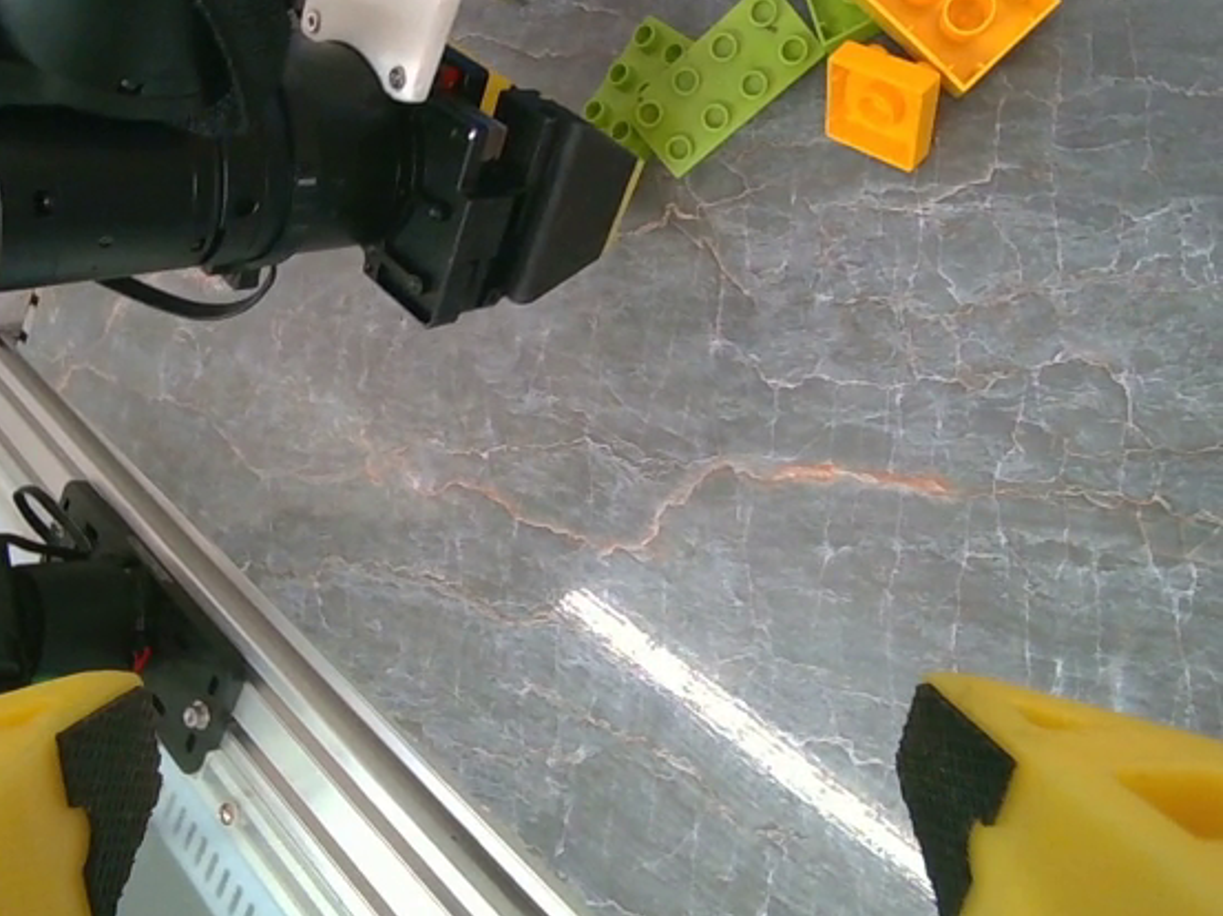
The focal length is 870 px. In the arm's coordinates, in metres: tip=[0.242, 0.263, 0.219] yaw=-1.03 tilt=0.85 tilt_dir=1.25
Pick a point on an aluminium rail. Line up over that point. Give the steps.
Aluminium rail: at (317, 726)
Where the gripper would land: (937, 589)
Error right in the image ≈ -0.271 m
Error up in the image ≈ -0.074 m
Image right, in the arm's axes = (cos(yaw), sin(yaw)) = (cos(-1.03), sin(-1.03)) = (0.515, -0.857)
Image up, in the arm's axes = (-sin(yaw), cos(yaw)) = (0.857, 0.515)
Move = error right * image right + error up * image up = -0.271 * (0.515, -0.857) + (-0.074) * (0.857, 0.515) = (-0.203, 0.194) m
New position = tip + move = (0.242, 0.263) + (-0.203, 0.194) = (0.039, 0.457) m
Length of the move = sqrt((-0.203)^2 + 0.194^2) = 0.281 m
Lined up already (within 0.02 m)? 0.281 >= 0.02, so no
